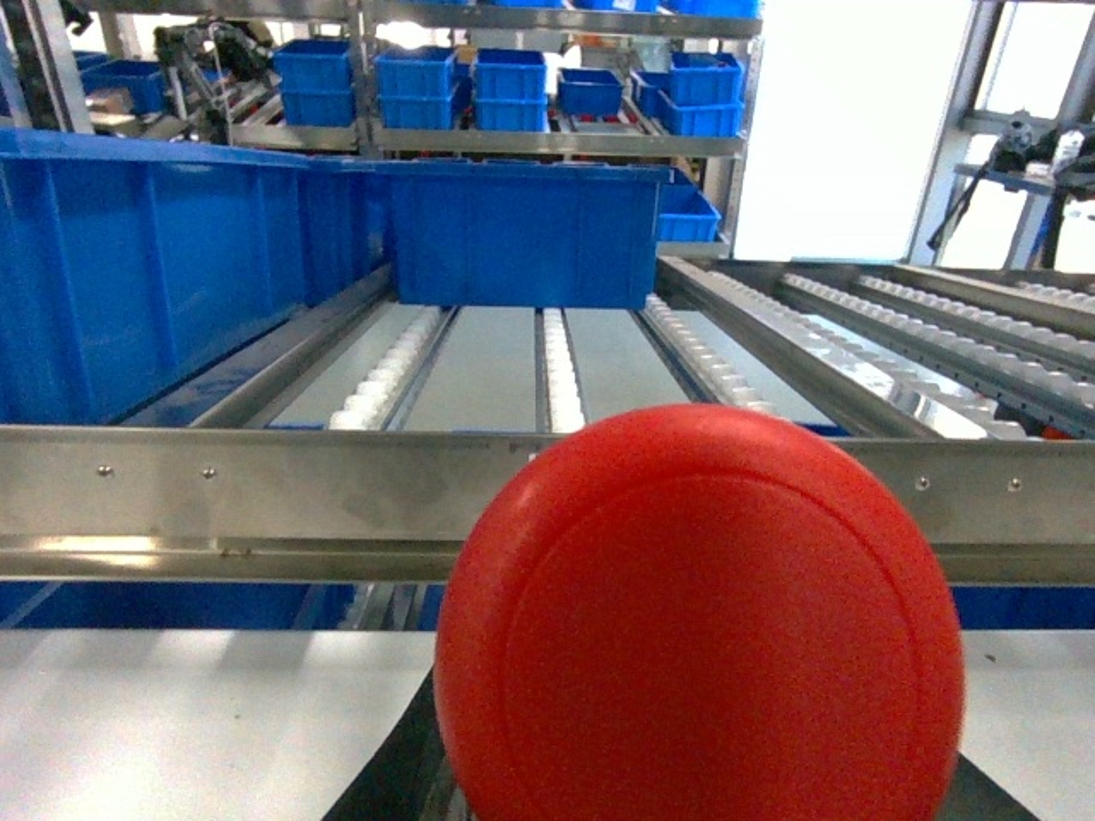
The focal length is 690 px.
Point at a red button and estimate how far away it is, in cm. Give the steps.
Position in the image: (702, 625)
Opposite edges: (440, 612), (955, 612)
Size in the image = 955 - 440 = 515 px
Physical size ~ 5.1 cm
Distance from the camera = focal length * physical size / size in the image = 690 * 5.1 / 515 = 6.8 cm
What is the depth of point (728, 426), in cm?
6.8
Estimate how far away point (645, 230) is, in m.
0.851
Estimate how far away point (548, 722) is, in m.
0.065
